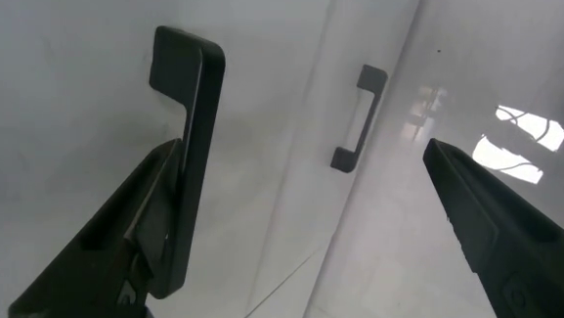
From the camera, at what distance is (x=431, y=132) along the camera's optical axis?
0.46 meters

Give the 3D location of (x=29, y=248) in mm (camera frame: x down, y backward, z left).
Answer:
(28, -98, 79)

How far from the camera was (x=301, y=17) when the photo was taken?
0.17 metres

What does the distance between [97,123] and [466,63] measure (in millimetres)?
457

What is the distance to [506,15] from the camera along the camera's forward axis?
1.291ft

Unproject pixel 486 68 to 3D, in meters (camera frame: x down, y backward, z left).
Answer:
(-0.119, -0.412, -0.266)

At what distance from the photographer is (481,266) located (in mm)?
89

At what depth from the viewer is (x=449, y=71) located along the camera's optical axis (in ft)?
1.42

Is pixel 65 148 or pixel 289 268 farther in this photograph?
pixel 289 268

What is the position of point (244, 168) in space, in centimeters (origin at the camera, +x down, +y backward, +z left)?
(0.6, -18.4, 2.2)

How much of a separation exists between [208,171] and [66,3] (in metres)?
0.09

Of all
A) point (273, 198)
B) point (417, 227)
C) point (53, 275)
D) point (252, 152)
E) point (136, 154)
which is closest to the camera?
point (53, 275)

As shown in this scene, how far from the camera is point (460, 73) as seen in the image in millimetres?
427

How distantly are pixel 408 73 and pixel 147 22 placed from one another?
42.7cm

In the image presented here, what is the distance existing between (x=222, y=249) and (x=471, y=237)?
5.69 inches

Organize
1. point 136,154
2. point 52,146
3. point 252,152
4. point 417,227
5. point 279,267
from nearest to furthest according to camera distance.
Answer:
point 52,146 < point 136,154 < point 252,152 < point 279,267 < point 417,227

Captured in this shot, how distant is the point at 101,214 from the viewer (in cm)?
8.2

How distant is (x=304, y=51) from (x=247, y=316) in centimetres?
23.3

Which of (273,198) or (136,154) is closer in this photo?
(136,154)

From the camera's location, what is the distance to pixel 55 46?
8.4 centimetres

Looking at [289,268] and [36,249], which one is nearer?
[36,249]

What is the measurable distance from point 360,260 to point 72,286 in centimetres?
52.6

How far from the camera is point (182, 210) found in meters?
0.12
